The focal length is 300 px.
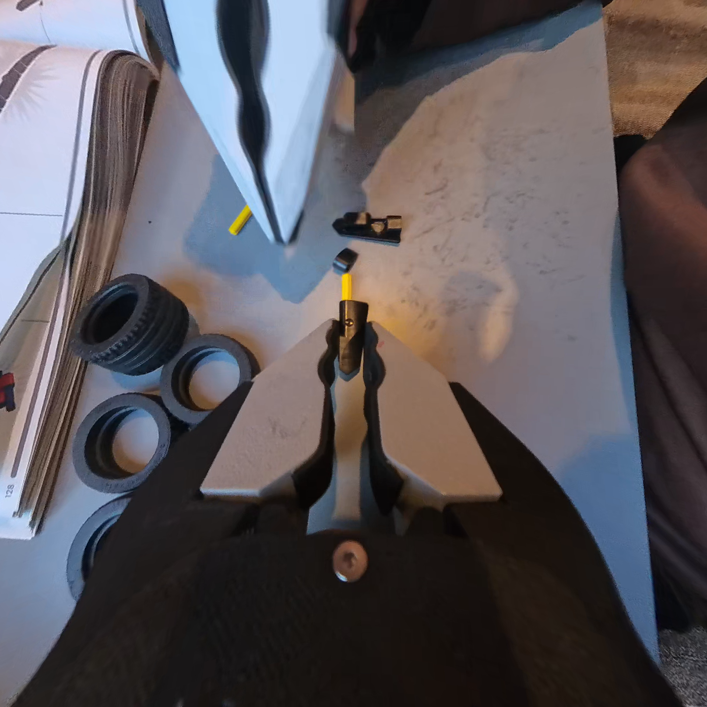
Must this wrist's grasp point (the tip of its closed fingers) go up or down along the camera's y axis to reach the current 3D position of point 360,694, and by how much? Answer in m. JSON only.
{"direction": "down", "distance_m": 0.058}

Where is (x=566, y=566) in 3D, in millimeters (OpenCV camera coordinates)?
(38, 38, 53)

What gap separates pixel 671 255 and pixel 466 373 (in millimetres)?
113

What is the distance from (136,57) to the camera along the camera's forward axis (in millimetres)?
171

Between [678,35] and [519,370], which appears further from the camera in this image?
[678,35]

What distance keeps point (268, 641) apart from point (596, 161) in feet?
0.856

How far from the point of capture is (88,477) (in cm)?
12.5

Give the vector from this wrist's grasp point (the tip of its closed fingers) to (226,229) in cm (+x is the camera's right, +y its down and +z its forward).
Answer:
(-7.2, -5.6, 1.6)

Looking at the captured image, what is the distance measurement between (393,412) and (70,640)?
0.072m

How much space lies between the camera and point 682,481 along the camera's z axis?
0.147 metres

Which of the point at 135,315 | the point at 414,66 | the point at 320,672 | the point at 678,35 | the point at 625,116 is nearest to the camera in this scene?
the point at 320,672

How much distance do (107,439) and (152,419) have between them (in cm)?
2.0

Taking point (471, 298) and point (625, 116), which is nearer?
point (471, 298)

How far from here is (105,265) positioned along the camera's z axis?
0.519 ft

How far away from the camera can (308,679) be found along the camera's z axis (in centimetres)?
3.9

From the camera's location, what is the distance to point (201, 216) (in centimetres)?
17.0

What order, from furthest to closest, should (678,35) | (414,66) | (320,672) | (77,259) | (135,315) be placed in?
(678,35) → (414,66) → (77,259) → (135,315) → (320,672)

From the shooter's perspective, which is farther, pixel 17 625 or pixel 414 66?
pixel 414 66

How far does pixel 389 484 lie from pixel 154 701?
5.0 centimetres

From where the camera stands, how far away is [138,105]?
0.176 metres

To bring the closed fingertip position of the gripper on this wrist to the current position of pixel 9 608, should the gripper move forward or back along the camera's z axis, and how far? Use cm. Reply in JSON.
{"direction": "back", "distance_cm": 2.6}

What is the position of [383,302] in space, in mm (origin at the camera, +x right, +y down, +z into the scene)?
(16, -27, 159)

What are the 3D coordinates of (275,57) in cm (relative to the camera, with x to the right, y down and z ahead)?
(-2.5, -9.4, 9.4)

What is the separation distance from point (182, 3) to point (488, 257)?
0.524ft

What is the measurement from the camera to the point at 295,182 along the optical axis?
0.112m

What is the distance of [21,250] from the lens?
0.141 metres

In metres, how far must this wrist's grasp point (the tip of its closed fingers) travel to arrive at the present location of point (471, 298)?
0.066
